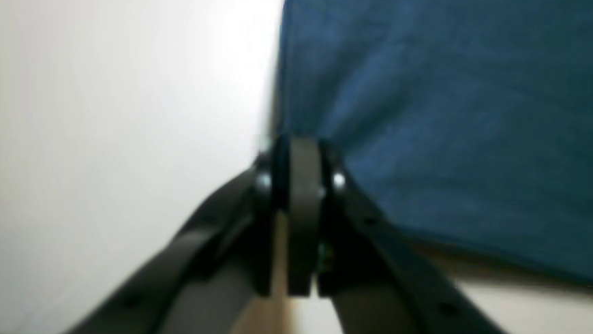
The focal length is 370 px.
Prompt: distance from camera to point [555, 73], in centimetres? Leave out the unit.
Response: 19

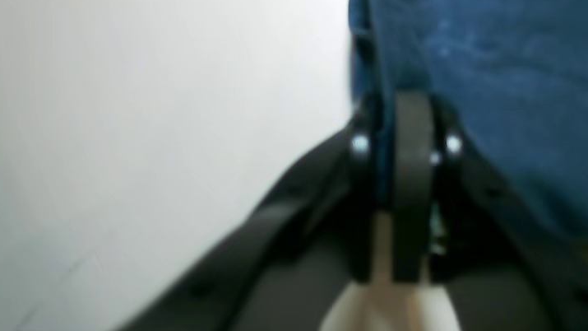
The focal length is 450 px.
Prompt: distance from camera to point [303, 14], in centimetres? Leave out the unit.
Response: 19

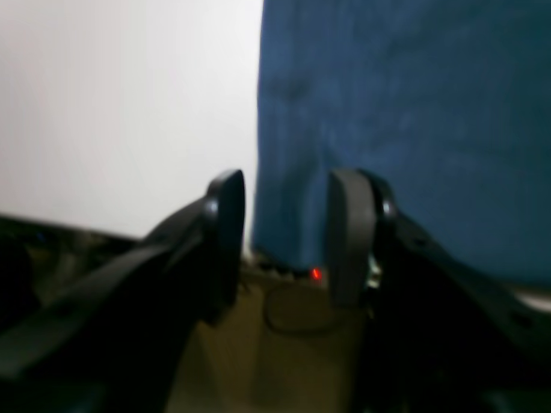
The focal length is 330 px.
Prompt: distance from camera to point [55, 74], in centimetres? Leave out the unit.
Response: 19

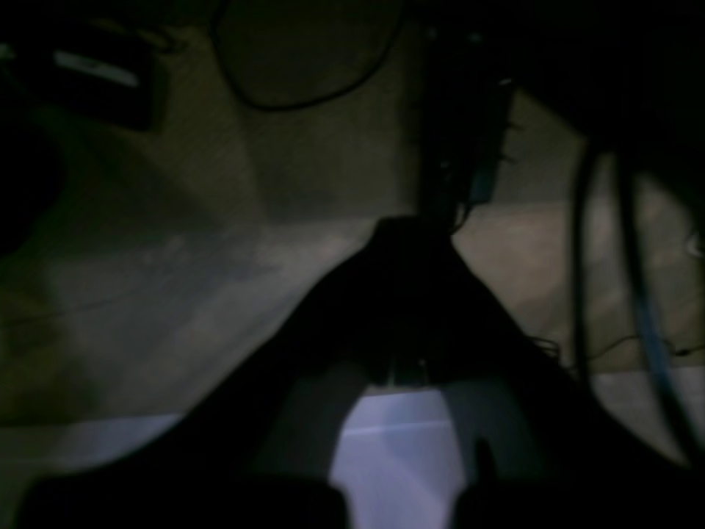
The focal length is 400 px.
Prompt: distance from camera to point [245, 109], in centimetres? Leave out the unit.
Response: 34

